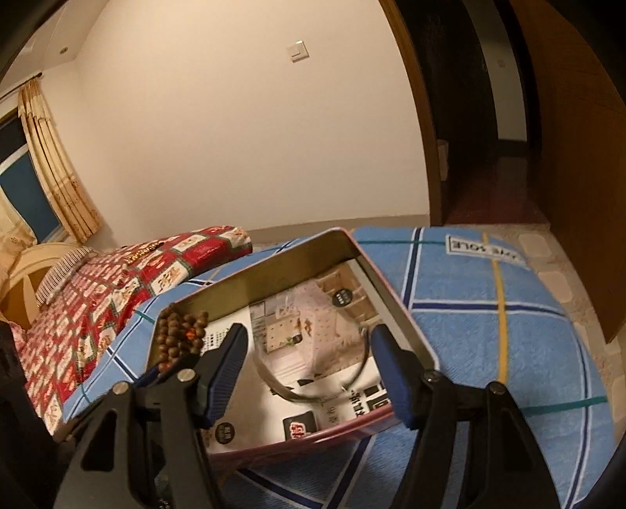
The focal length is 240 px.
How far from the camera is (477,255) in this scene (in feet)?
0.60

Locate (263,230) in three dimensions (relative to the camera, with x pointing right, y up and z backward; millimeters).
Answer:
(-287, 249, -1607)

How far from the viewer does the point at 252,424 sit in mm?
146

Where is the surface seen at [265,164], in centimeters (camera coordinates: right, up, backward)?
(-23.0, 58.3, -125.8)

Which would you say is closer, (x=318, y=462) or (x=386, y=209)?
(x=318, y=462)

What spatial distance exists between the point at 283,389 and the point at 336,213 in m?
1.27

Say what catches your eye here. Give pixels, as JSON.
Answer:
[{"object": "silver bangle", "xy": [313, 388]}, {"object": "box", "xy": [395, 309]}]

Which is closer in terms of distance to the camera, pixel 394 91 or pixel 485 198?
pixel 394 91

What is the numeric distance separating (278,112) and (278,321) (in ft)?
3.83

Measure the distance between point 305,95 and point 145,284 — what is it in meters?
1.05

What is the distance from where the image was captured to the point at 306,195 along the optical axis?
133.2 cm

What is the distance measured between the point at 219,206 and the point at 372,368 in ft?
5.39

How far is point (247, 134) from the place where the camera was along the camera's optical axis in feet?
3.79

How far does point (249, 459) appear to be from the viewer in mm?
100

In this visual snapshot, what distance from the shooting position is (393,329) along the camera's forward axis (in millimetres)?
164

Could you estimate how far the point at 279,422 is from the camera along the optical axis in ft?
0.47

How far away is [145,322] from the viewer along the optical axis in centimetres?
27.3

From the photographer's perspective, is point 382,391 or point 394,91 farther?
point 394,91
